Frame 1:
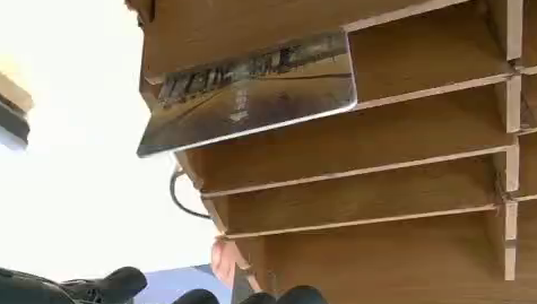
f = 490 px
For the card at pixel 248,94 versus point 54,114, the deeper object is point 54,114.
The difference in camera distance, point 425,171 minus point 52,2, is -3.6 centimeters.
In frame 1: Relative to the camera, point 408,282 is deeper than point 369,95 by 7.1 centimeters.
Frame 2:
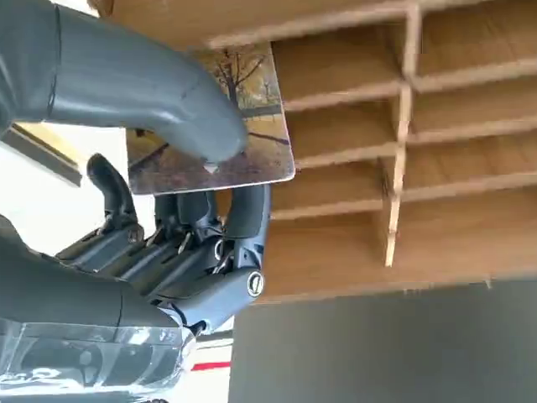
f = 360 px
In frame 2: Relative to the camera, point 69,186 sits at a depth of 29.0 centimeters.
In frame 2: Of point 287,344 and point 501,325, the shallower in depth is point 501,325.
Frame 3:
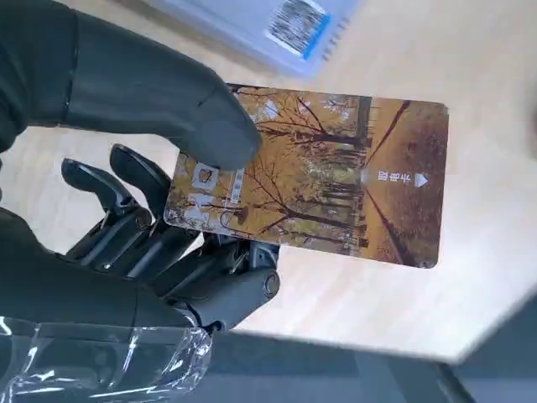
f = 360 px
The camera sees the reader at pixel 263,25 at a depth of 16.0 centimeters.
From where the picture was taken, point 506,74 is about 25.3 centimeters away.
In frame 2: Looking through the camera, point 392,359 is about 26.9 centimeters away.
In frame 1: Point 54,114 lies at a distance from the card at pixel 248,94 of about 23.2 centimeters.
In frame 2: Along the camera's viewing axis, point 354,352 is 28.0 centimeters out.
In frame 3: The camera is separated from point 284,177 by 12.1 centimeters.
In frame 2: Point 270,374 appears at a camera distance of 29.3 centimeters.
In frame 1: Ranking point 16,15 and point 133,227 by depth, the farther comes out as point 133,227.
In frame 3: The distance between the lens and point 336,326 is 35.6 centimeters.
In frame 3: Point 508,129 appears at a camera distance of 28.2 centimeters.
